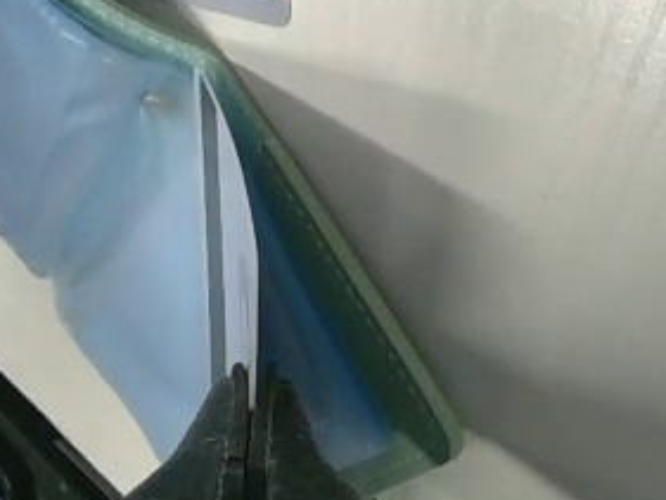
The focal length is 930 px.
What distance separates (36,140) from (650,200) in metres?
0.12

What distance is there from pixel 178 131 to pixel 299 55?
27 mm

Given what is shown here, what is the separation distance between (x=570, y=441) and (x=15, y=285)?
18.5 centimetres

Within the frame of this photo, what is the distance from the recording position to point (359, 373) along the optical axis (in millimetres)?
145

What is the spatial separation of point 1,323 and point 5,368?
22 mm

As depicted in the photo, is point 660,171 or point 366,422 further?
point 366,422

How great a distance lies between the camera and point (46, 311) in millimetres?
259

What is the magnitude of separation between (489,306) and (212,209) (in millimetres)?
48

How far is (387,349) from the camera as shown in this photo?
0.14m

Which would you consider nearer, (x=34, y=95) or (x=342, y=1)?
(x=342, y=1)

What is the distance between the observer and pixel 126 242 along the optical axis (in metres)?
0.18

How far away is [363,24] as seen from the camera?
12.8 centimetres

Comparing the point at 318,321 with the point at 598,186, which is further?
the point at 318,321

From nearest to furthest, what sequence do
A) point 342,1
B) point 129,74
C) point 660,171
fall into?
point 660,171 < point 342,1 < point 129,74

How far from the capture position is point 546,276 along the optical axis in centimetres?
12.3

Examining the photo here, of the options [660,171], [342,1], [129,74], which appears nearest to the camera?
[660,171]

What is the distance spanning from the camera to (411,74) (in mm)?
126

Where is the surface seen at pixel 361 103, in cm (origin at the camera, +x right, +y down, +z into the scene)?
(0.4, -2.1, 13.4)

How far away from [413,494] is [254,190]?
6.3 centimetres

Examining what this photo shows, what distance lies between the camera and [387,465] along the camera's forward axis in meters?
0.15

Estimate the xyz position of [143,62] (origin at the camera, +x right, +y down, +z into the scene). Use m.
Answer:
(-0.031, -0.030, 0.151)

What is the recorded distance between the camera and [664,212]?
10.7 centimetres

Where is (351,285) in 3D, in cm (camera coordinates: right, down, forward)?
(0.3, 0.6, 14.5)
